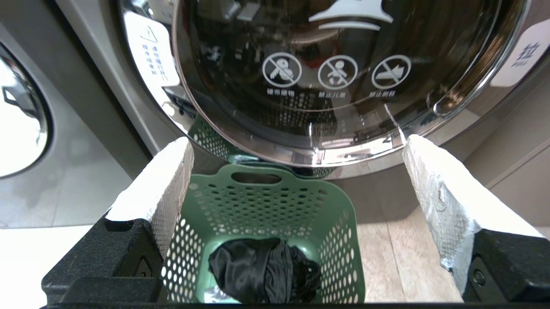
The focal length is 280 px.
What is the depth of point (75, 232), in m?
0.815
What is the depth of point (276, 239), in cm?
72.6
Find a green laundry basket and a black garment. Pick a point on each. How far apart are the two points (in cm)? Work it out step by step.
Green laundry basket: at (297, 209), depth ≈ 65.3 cm
Black garment: at (264, 271), depth ≈ 64.3 cm
Gap across the image ≈ 16.0 cm
Depth gap = 65.3 − 64.3 = 1.0 cm
Straight-line distance = √(gap across the image² + depth gap²) = √(16.0² + 1.0²) = 16.0 cm
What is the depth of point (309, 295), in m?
0.664
